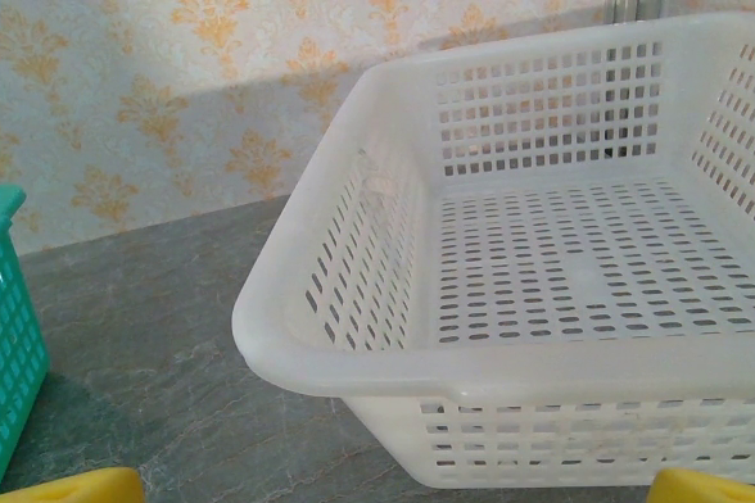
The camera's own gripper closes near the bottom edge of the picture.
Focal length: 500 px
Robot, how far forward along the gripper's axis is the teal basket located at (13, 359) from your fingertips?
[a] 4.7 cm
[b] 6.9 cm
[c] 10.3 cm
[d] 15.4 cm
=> [d] 15.4 cm
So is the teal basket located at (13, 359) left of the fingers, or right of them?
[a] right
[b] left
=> [b] left
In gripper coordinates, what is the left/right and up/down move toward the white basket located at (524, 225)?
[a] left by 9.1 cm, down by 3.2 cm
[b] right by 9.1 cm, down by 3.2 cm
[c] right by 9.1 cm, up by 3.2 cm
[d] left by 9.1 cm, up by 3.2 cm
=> [b] right by 9.1 cm, down by 3.2 cm
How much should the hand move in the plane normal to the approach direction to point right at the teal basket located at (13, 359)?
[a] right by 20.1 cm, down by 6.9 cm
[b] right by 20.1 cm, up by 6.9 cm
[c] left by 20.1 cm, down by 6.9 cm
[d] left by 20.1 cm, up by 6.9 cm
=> [c] left by 20.1 cm, down by 6.9 cm
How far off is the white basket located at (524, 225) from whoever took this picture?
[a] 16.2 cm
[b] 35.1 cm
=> [b] 35.1 cm
